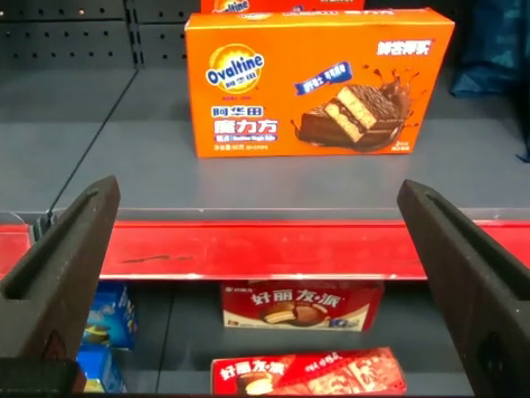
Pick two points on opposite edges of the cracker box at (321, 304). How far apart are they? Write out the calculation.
Real span: about 26.1 cm
Endpoints: (222, 303), (376, 306)
Apparent span = sqrt((376 - 222)^2 + (306 - 303)^2) = 154 px
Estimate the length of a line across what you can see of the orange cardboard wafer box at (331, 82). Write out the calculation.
Real span: about 18.4 cm
Endpoints: (189, 86), (435, 80)
Apparent span = sqrt((435 - 189)^2 + (86 - 80)^2) = 246 px
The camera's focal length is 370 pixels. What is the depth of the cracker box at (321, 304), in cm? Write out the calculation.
Distance = focal length * real span / apparent span = 370 * 26.1 / 154 = 62.7 cm
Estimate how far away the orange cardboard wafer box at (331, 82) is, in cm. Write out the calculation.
Distance = focal length * real span / apparent span = 370 * 18.4 / 246 = 27.7 cm
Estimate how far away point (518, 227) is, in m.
0.245
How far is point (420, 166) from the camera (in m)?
0.298
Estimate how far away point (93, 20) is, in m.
0.446
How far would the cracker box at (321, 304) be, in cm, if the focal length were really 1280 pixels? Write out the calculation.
Distance = focal length * real span / apparent span = 1280 * 26.1 / 154 = 216.9 cm
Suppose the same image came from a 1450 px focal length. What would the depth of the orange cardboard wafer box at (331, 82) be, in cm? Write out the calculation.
Distance = focal length * real span / apparent span = 1450 * 18.4 / 246 = 108.5 cm
